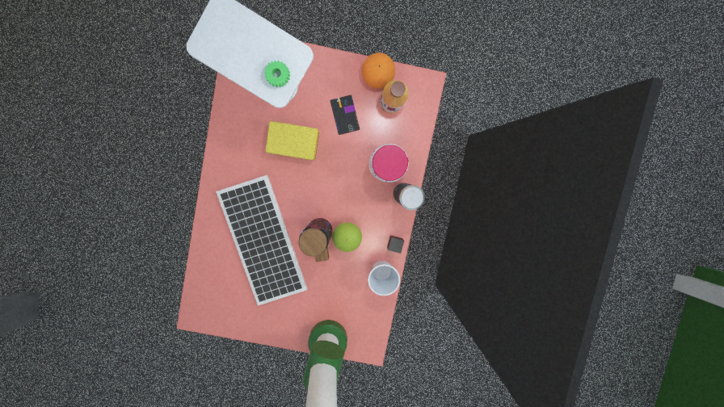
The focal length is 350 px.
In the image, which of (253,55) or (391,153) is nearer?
(253,55)

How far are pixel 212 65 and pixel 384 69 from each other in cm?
35.4

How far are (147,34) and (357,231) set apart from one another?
62.04 inches

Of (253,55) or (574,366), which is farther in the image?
(574,366)

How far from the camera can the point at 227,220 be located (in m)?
0.839

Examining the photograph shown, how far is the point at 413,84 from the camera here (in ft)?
2.720

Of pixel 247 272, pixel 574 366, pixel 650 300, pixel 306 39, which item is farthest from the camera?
pixel 650 300

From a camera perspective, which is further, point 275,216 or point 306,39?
point 306,39

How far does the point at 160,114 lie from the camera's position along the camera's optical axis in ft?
5.514

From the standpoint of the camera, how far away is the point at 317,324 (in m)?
0.872

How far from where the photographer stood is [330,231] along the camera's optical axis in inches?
31.03

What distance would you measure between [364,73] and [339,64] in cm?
8.4

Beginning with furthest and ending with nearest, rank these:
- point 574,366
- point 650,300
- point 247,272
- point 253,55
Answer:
1. point 650,300
2. point 247,272
3. point 574,366
4. point 253,55

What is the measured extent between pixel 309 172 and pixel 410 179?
251 millimetres

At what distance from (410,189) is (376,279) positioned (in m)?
0.270

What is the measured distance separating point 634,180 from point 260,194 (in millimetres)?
789

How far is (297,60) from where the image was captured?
23.03 inches

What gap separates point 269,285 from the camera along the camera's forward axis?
856 millimetres

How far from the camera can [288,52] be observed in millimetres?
584

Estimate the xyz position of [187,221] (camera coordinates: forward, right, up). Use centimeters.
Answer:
(173.2, -87.4, -9.1)

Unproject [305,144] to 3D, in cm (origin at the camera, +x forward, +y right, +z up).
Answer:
(80.0, -13.2, 13.6)

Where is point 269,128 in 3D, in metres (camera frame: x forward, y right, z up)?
(0.795, -0.213, 0.172)

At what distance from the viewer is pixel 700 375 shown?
167.4 cm
